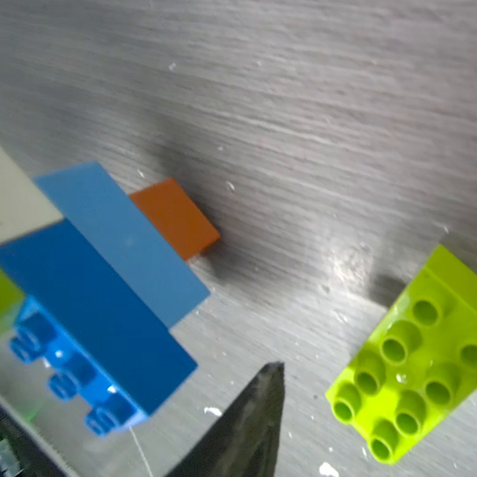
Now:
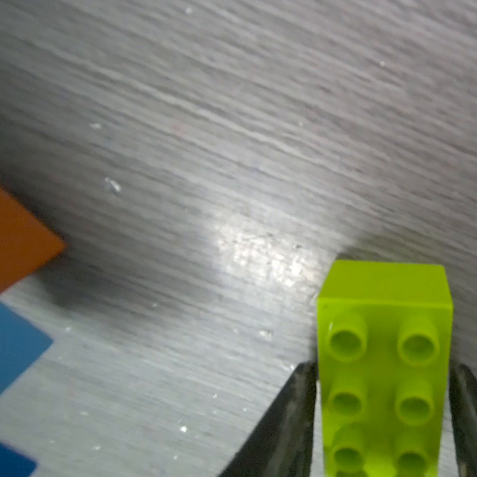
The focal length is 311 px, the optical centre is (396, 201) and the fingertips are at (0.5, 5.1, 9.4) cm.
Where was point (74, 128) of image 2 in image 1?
[210, 151]
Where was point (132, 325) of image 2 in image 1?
[253, 289]
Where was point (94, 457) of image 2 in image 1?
[231, 390]
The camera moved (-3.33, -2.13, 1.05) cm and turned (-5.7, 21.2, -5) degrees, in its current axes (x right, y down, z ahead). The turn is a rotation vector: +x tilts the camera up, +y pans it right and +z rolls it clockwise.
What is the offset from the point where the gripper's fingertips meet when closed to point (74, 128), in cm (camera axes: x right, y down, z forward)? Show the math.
Match in image 1: (210, 151)
Lens distortion: small
Without the rotation = (210, 151) rotated by (5.7, -21.2, 5) degrees = (-4, 62)
Disparity in x = -4 − 74 = -78 px
Pixels from centre = -4 − 396 = -400 px
Depth = (focal length × move right − pixels from centre × move ahead) ÷ disparity = (311 × (-3.33) − (-400) × 1.05) ÷ (-78) = (-1035.63 − (-420)) ÷ (-78) = -615.63 ÷ (-78) = 7.9 cm
Right of the camera = (x − centre x) × depth ÷ focal length = (74 − 396) × 7.9 ÷ 311 = -8.2 cm
Down from the camera = (y − centre y) × depth ÷ focal length = (128 − 201) × 7.9 ÷ 311 = -1.9 cm
From the fingertips = (right, down, depth) − fingertips = (-8.2, -1.9, 7.9) − (0.5, 5.1, 9.4) = (-8.7, -7.0, -1.5) cm
Would the fingertips close on that exact spot? no
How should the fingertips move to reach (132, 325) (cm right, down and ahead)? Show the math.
Match in image 1: (253, 289)
Lens distortion: small
Without the rotation = (253, 289) rotated by (5.7, -21.2, 5) degrees = (73, 255)
Disparity in y = 255 − 325 = -70 px
Pixels from centre = 255 − 201 = 54 px
Depth = (focal length × move down − pixels from centre × move ahead) ÷ disparity = (311 × (-2.13) − 54 × 1.05) ÷ (-70) = (-662.43 − 56.7) ÷ (-70) = -719.13 ÷ (-70) = 10.3 cm
Right of the camera ≈ -8.8 cm
Down from the camera ≈ 3.8 cm
From the fingertips = (right, down, depth) − fingertips = (-8.8, 3.8, 10.3) − (0.5, 5.1, 9.4) = (-9.3, -1.3, 0.9) cm
Would the fingertips close on that exact spot? no
